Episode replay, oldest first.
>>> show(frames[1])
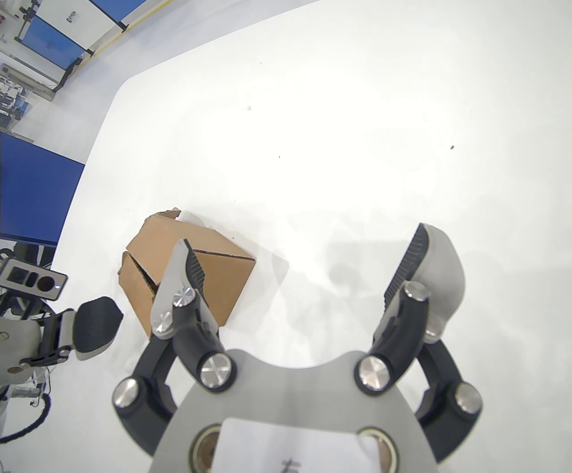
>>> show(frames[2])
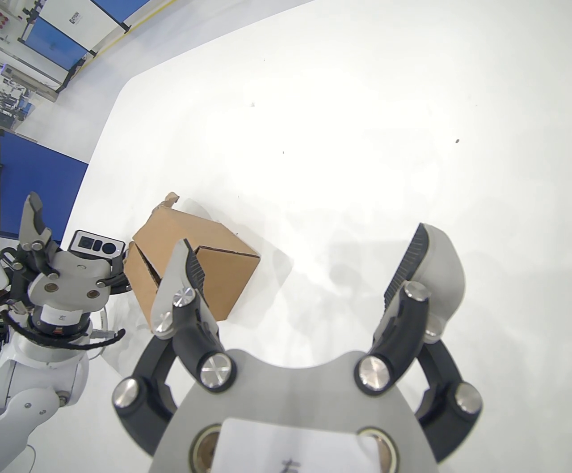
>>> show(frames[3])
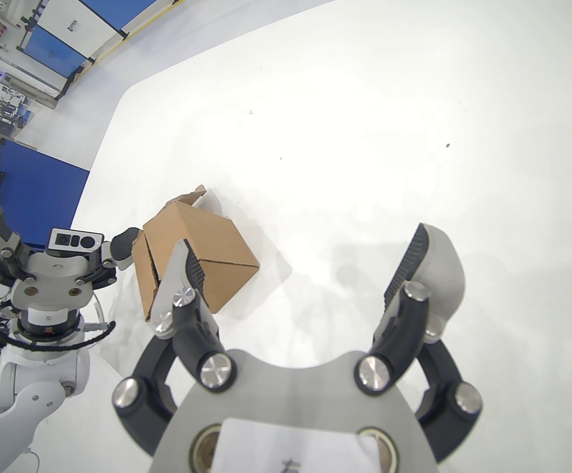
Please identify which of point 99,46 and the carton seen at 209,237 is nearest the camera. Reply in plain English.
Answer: Comparing how far point 99,46 and the carton seen at 209,237 are from the camera, the nearer is the carton seen at 209,237.
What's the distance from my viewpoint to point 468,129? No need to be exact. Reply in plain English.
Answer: From the lens, point 468,129 is about 18 centimeters away.
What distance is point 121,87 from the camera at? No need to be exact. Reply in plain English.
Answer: From the lens, point 121,87 is about 245 centimeters away.
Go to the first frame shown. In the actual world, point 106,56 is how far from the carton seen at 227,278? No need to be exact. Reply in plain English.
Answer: The estimated distance from the carton seen at 227,278 to point 106,56 is 476 centimeters.
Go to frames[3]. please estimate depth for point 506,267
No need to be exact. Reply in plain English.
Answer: Point 506,267 appears at a camera distance of 15 centimeters.
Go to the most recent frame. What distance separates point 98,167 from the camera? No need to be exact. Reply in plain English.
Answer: Point 98,167 lies at roughly 51 centimeters from the camera.
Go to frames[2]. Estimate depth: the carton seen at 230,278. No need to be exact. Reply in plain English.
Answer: The distance from the camera to the carton seen at 230,278 comes out to 21 centimeters.
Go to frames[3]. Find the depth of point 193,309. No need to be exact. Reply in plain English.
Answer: The estimated depth of point 193,309 from the camera is 8 centimeters.
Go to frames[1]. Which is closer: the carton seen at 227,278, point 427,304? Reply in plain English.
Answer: Between point 427,304 and the carton seen at 227,278, the nearer to the camera turns out to be point 427,304.
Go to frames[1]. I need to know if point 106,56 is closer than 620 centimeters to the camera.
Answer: Yes
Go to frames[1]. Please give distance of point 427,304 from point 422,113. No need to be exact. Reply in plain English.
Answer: The segment joining point 427,304 and point 422,113 has a length of 20 centimeters.
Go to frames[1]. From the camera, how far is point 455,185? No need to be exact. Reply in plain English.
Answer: From where the picture was taken, point 455,185 is about 17 centimeters away.
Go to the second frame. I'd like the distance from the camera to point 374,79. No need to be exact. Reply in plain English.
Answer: The depth of point 374,79 is 23 centimeters.
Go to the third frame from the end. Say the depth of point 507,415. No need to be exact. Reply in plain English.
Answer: The depth of point 507,415 is 13 centimeters.
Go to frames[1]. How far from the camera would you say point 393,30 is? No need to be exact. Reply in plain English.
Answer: The range from the camera to point 393,30 is 24 centimeters.
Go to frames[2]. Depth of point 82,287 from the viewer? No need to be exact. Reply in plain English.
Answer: The scene depth at point 82,287 is 22 centimeters.
